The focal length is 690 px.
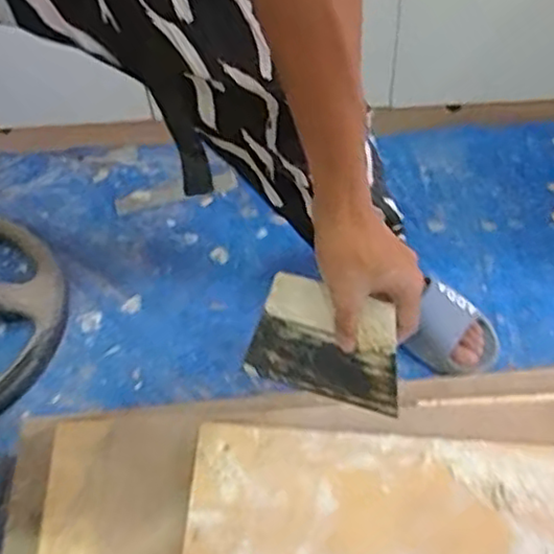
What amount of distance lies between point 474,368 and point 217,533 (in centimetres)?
44.2

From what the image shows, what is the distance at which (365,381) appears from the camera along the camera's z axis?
574 mm

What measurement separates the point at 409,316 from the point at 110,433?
19.58 inches

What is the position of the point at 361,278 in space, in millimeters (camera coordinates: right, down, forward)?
(64, 3, 514)

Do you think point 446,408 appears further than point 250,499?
Yes

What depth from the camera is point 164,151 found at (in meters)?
1.332

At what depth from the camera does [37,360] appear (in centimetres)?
102.1

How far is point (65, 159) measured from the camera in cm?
131.9

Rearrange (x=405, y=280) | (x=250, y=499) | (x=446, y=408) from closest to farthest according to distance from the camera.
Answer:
(x=405, y=280) → (x=250, y=499) → (x=446, y=408)

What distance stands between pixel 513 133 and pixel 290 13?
982 millimetres

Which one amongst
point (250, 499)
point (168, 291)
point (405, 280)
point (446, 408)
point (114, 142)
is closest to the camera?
point (405, 280)

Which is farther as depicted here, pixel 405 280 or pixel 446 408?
pixel 446 408

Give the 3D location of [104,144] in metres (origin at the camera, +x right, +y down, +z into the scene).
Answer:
(-0.321, -0.242, 1.336)

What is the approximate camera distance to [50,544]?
0.772 m

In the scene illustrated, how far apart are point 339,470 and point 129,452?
0.897 ft

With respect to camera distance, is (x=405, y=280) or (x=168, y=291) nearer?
(x=405, y=280)

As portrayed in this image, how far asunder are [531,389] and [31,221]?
2.823 ft

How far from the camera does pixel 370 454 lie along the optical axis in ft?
2.553

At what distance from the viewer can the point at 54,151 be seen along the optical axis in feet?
4.368

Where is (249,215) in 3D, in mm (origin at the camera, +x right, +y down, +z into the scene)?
(-46, -103, 1223)

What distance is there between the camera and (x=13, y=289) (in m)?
1.072

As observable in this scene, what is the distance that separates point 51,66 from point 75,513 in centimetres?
66.6

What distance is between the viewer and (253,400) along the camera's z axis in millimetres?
963
